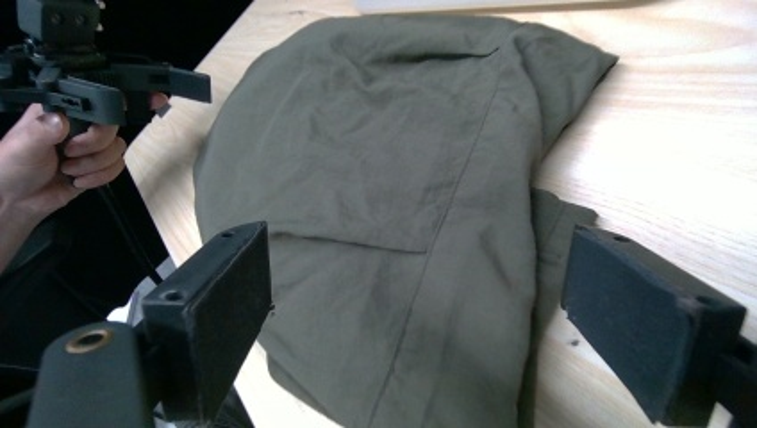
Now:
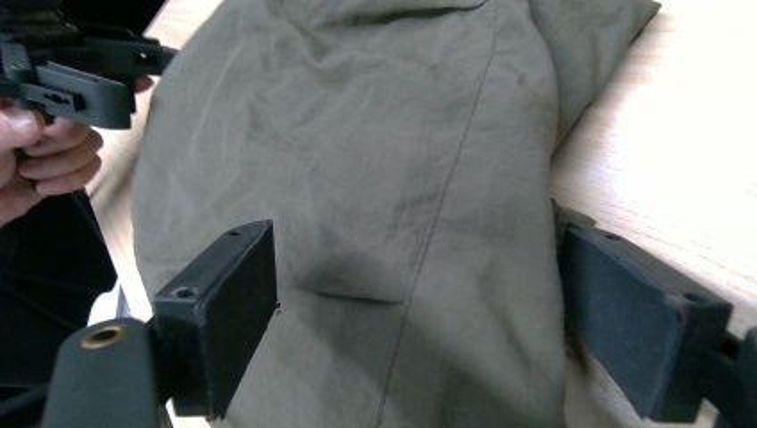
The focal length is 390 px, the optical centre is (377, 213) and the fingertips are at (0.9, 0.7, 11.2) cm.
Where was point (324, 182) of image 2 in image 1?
[371, 171]
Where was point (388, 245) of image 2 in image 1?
[417, 215]
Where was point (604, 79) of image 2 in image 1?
[578, 107]
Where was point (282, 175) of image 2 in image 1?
[337, 166]
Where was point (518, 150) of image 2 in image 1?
[509, 152]
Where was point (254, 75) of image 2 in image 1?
[315, 95]
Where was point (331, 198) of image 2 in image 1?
[376, 182]
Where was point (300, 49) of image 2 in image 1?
[354, 77]
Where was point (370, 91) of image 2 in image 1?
[406, 110]
